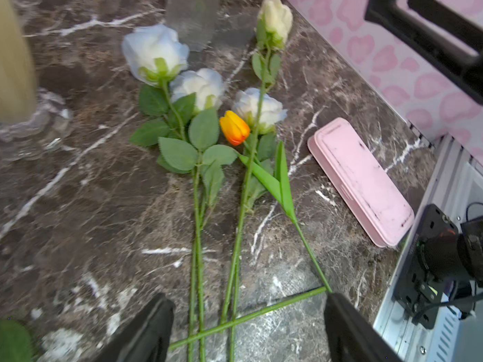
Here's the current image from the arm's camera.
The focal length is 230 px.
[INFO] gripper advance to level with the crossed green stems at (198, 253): 15 cm.
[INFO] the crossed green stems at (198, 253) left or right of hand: Left.
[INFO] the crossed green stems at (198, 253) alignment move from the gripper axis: 6 cm left / 12 cm down.
